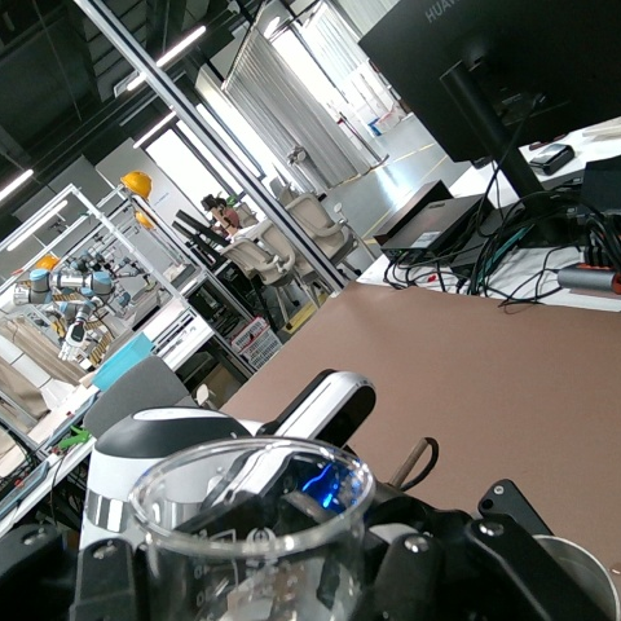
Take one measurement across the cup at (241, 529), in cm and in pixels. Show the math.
True size ≈ 4.7 cm
Endpoints: (142, 529), (364, 529)
Apparent size = 364 - 142 = 222 px
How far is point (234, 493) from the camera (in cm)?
14.0
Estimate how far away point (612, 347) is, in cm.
56.3
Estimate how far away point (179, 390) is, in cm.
217.2
